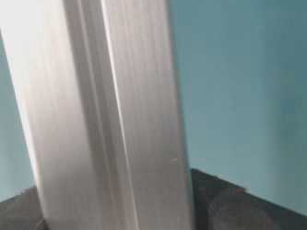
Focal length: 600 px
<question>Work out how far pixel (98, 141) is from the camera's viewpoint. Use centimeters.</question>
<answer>11.2 cm</answer>
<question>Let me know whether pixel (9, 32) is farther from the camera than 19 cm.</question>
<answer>no</answer>
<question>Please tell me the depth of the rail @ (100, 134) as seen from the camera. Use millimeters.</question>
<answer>112 mm</answer>
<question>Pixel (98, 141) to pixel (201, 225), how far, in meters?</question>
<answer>0.031 m</answer>
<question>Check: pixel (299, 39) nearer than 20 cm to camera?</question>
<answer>no</answer>
